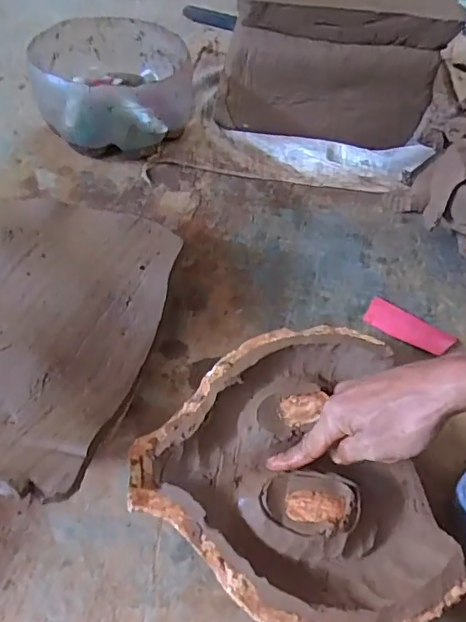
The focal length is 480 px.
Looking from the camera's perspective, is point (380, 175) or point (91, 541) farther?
point (380, 175)

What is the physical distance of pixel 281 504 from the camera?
41.2 centimetres

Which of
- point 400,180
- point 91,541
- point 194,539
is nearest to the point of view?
point 194,539

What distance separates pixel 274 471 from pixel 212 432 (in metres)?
0.067

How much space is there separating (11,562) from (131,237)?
1.111ft

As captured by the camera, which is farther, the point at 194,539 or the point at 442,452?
the point at 442,452

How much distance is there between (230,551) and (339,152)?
2.035 feet

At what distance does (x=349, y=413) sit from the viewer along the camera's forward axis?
392 mm

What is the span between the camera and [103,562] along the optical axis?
0.426m

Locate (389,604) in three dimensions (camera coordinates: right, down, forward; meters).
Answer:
(0.118, 0.222, 0.366)

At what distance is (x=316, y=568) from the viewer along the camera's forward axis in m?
0.399

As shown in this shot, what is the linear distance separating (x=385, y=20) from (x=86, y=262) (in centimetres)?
51.8

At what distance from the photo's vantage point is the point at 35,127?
776 mm

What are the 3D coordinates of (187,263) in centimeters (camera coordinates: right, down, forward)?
(-6.0, -6.2, 63.9)

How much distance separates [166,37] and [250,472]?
0.692 metres

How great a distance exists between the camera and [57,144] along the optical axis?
76.0 cm

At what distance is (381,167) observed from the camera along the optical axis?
2.544ft

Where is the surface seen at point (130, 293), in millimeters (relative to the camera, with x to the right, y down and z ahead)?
(-110, -18, 521)

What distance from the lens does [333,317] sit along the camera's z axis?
60.8cm

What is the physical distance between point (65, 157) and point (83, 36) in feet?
0.721

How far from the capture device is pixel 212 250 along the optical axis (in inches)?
26.11

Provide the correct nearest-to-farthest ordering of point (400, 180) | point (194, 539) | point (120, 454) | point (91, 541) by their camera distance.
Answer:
point (194, 539) → point (91, 541) → point (120, 454) → point (400, 180)

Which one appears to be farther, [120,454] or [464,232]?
[464,232]
